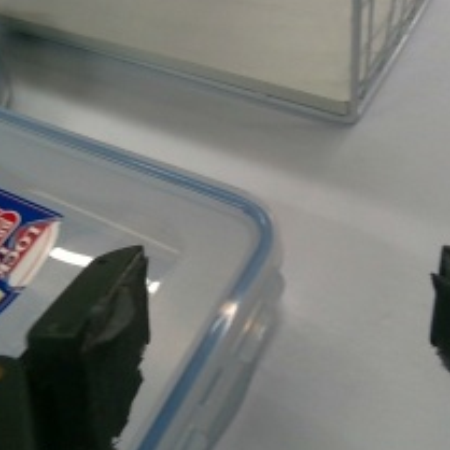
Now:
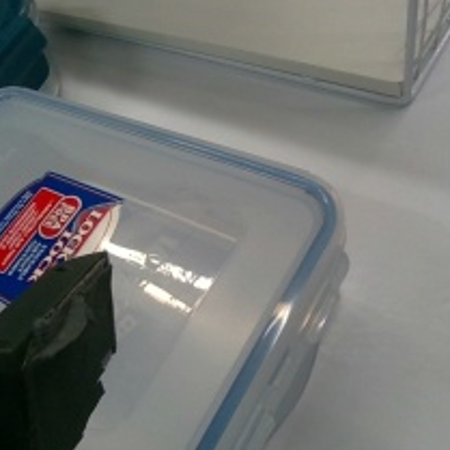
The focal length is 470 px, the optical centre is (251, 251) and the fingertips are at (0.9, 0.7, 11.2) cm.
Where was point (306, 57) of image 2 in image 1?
[259, 73]
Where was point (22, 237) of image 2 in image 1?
out of view
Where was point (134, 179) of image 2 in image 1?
[76, 195]
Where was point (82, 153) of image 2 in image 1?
[24, 167]
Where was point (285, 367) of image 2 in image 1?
[217, 386]
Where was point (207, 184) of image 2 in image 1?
[149, 201]
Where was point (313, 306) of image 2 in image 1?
[248, 324]
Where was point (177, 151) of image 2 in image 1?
[122, 168]
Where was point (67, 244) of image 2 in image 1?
[3, 261]
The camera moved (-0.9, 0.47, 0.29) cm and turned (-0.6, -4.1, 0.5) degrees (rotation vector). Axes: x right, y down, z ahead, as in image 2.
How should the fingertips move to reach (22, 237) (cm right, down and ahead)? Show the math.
In image 1: out of view, so can't triangulate
Depth ≈ 16.8 cm
Right of the camera = (x − centre x) × depth / focal length = (22 − 251) × 16.8 / 470 = -8.2 cm
Down from the camera = (y − centre y) × depth / focal length = (237 − 251) × 16.8 / 470 = -0.5 cm
Offset = (right, down, depth) − fingertips = (-8.2, -0.5, 16.8) − (0.9, 0.7, 11.2) = (-9.1, -1.2, 5.6) cm
Between the fingers? no
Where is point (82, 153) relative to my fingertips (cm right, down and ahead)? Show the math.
In image 1: (24, 167)
Lens distortion: small
With the camera's turn undone = (24, 167) rotated by (0.6, 4.1, -0.5) degrees = (63, 166)
Parallax in x = 63 − 82 = -19 px
Pixels from centre = 63 − 251 = -188 px
Depth = (focal length × move right − pixels from centre × move ahead) / parallax = (470 × (-0.9) − (-188) × 0.29) / (-19) = (-423 − (-54.52)) / (-19) = -368.48 / (-19) = 19.4 cm
Right of the camera = (x − centre x) × depth / focal length = (82 − 251) × 19.4 / 470 = -7.0 cm
Down from the camera = (y − centre y) × depth / focal length = (153 − 251) × 19.4 / 470 = -4.0 cm
Offset = (right, down, depth) − fingertips = (-7.0, -4.0, 19.4) − (0.9, 0.7, 11.2) = (-7.9, -4.7, 8.2) cm
Between the fingers? no
